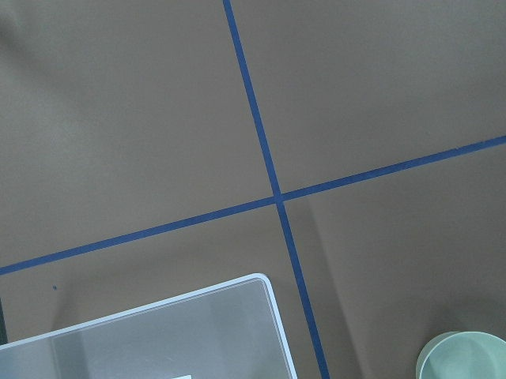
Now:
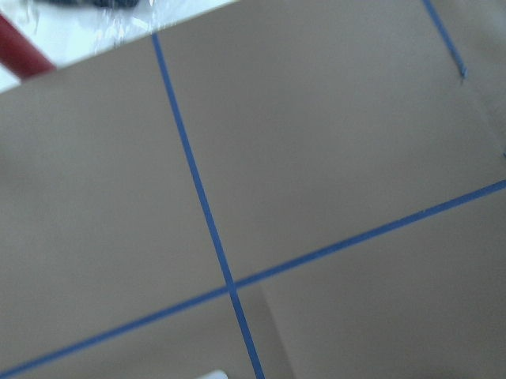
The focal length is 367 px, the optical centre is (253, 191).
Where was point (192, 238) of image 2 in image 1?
[243, 146]
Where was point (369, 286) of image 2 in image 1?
[417, 210]
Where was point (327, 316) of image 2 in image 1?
[371, 234]
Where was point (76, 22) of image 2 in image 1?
out of view
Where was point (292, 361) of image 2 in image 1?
[332, 273]
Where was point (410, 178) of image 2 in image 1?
[475, 107]
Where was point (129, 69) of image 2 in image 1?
out of view
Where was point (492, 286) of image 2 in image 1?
out of view
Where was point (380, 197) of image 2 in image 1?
[441, 122]
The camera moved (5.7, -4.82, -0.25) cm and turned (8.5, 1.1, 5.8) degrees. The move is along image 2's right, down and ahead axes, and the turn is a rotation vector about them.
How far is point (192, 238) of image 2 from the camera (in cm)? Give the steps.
Same point in image 1: (243, 146)
Lens distortion: small
Without the rotation = (243, 146) rotated by (-8.5, -1.1, -5.8) degrees = (234, 202)
Disparity in x = 234 - 192 = 42 px
Pixels from centre = 234 - 253 = -19 px
Depth = (focal length * move right - pixels from centre * move ahead) / disparity = (367 * 5.7 - (-19) * (-0.25)) / 42 = (2091.9 - 4.75) / 42 = 2087.15 / 42 = 49.7 cm
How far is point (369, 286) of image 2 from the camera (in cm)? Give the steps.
Same point in image 1: (417, 210)
Lens distortion: small
Without the rotation = (417, 210) rotated by (-8.5, -1.1, -5.8) degrees = (415, 248)
Disparity in x = 415 - 369 = 46 px
Pixels from centre = 415 - 253 = 162 px
Depth = (focal length * move right - pixels from centre * move ahead) / disparity = (367 * 5.7 - 162 * (-0.25)) / 46 = (2091.9 - (-40.5)) / 46 = 2132.4 / 46 = 46.4 cm
